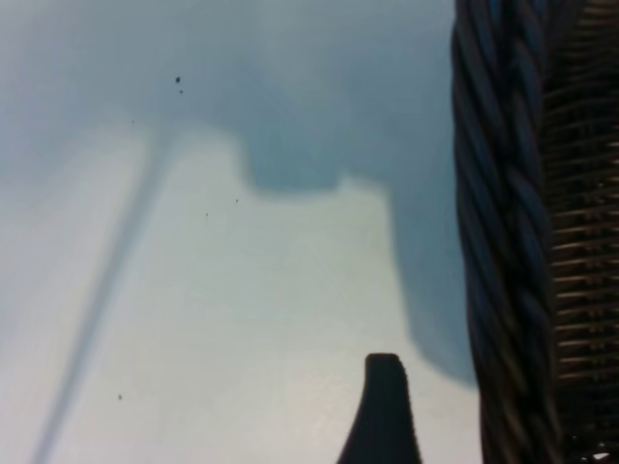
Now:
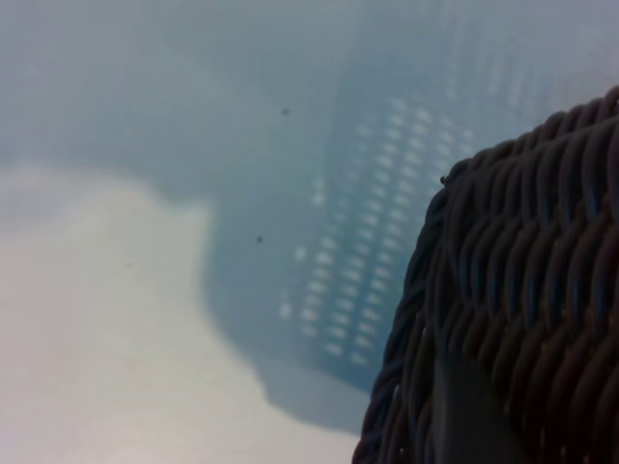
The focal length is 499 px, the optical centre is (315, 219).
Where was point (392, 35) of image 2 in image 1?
out of view
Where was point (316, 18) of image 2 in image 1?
out of view
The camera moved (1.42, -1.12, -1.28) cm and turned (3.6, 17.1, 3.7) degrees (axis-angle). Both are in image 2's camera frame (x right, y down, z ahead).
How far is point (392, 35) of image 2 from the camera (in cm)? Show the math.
In image 1: out of view, so can't triangulate
Estimated depth ≈ 16.9 cm
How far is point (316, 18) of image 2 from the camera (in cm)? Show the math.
In image 1: out of view, so can't triangulate
Estimated depth ≈ 16.0 cm
